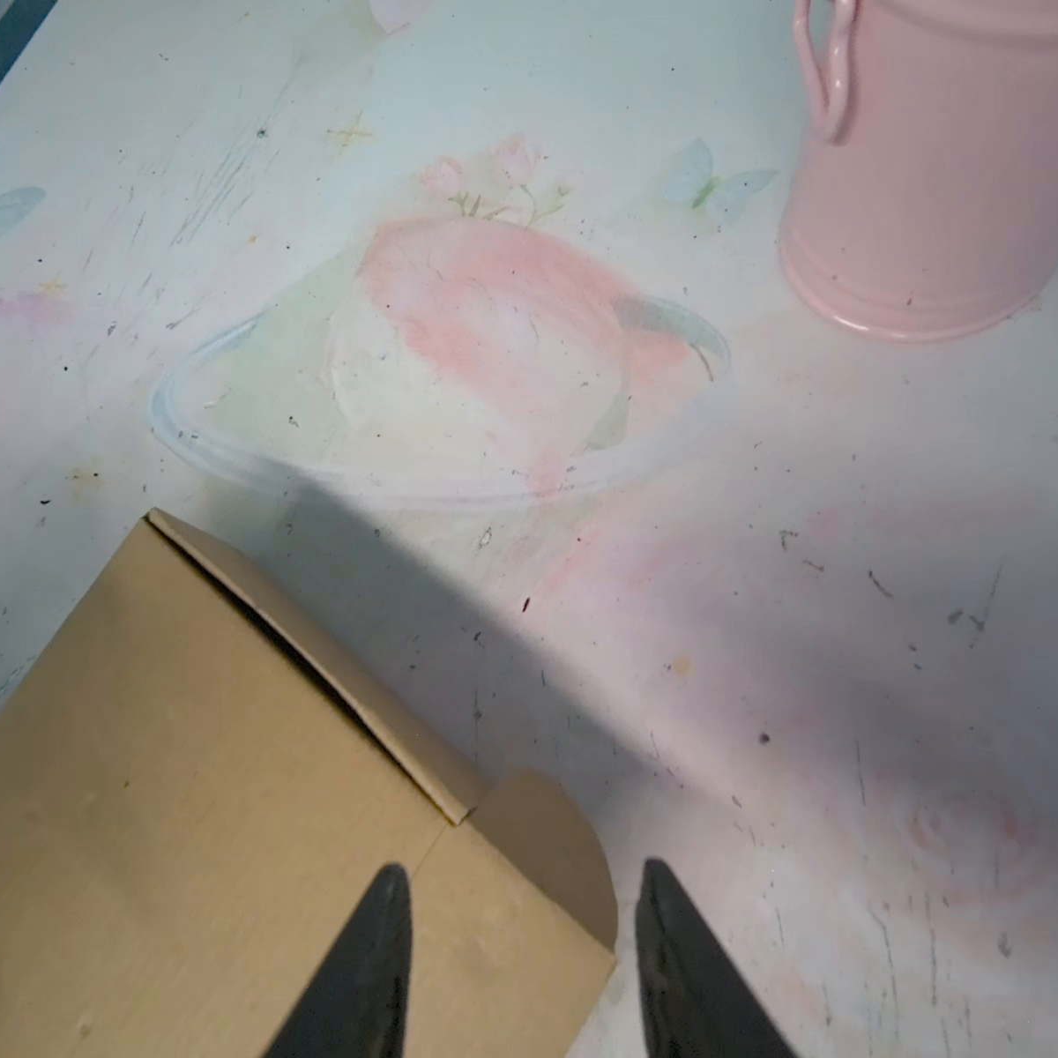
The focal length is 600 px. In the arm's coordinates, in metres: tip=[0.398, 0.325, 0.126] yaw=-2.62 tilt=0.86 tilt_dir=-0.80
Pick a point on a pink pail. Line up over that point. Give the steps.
Pink pail: pixel (954, 183)
Going straight down, the gripper lands at: (599, 842)
Offset right in the image ≈ 0.114 m
Offset up in the image ≈ 0.160 m
Image right, in the arm's axes = (cos(yaw), sin(yaw)) = (cos(-2.62), sin(-2.62)) = (-0.867, -0.498)
Image up, in the arm's axes = (-sin(yaw), cos(yaw)) = (0.498, -0.867)
Move = offset right × image right + offset up × image up = 0.114 × (-0.867, -0.498) + 0.160 × (0.498, -0.867) = (-0.019, -0.195) m
Goal = tip + move = (0.398, 0.325) + (-0.019, -0.195) = (0.379, 0.130) m
Distance to move = √((-0.019)² + (-0.195)²) = 0.196 m
Lined up before the move (within 0.02 m)? 0.196 ≥ 0.02, so no
